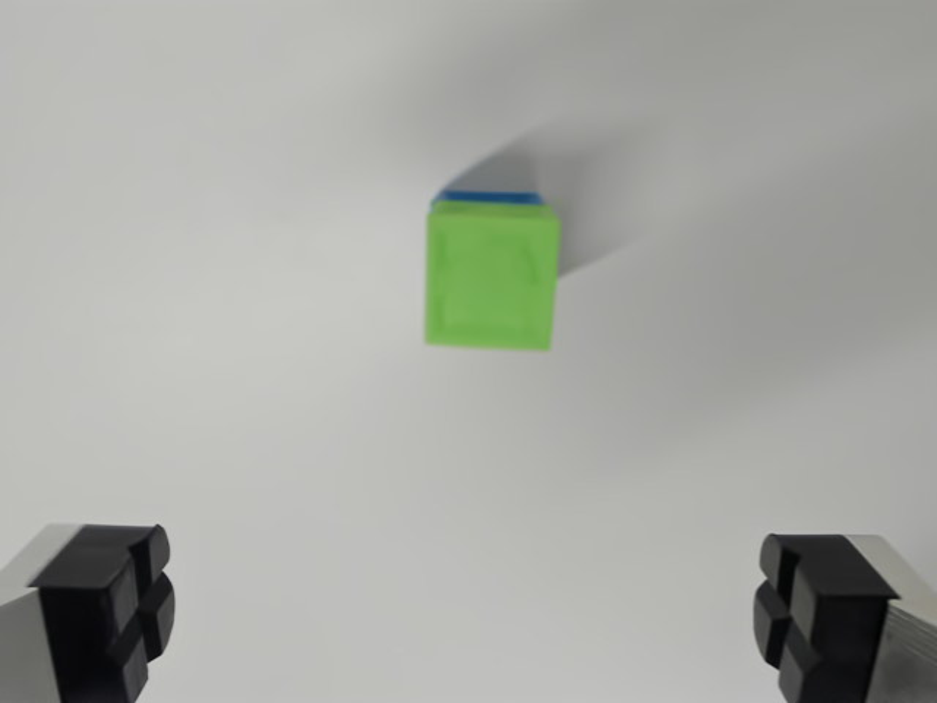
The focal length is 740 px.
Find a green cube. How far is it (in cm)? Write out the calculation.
Pixel: (492, 255)
Edge pixels: (428, 271), (555, 278)
Size in the image = √((555 − 428)² + (278 − 271)²) = 127 px
Physical size ≈ 5.2 cm
Distance = focal length × physical size / size in the image = 740 × 5.2 / 127 = 30.3 cm
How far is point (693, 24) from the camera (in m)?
0.37
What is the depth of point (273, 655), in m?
0.49
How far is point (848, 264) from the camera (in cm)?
40.4
